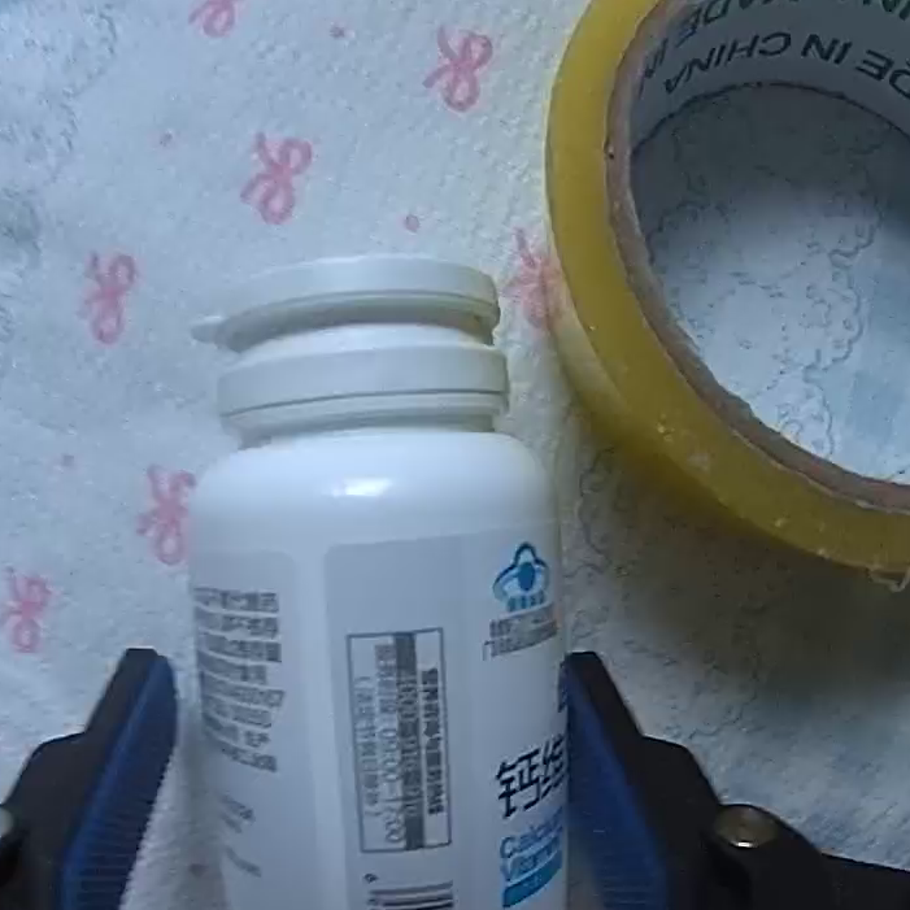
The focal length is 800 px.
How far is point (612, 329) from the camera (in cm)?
8.2
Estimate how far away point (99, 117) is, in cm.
13.0
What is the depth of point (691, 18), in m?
0.08
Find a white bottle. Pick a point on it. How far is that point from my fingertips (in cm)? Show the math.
Where the fingertips would meet: at (362, 687), depth: about 12.9 cm
White bottle: at (371, 556), depth: about 7.9 cm
Ahead = object depth - fingertip depth = 7.9 - 12.9 = -5.0 cm
Right of the fingertips: about 0.0 cm
Down from the fingertips: about -2.8 cm
Total distance = sqrt(ahead^2 + right^2 + down^2) = sqrt((-5.0)^2 + 0.0^2 + (-2.8)^2) = 5.7 cm
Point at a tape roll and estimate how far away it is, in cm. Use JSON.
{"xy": [848, 5], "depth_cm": 8.3}
